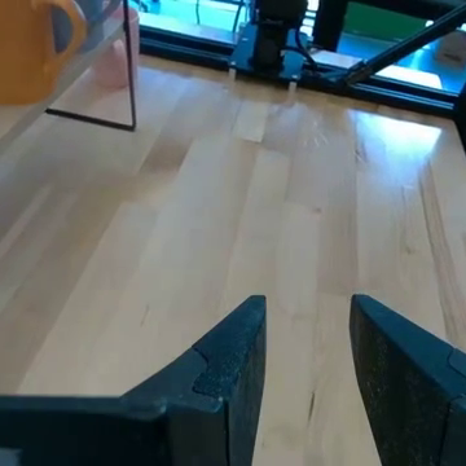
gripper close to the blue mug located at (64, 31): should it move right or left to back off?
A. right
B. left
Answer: A
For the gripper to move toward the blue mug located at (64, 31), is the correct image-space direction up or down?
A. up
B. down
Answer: A
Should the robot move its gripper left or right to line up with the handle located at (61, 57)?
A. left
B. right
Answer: A
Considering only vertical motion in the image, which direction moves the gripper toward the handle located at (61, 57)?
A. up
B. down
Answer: A
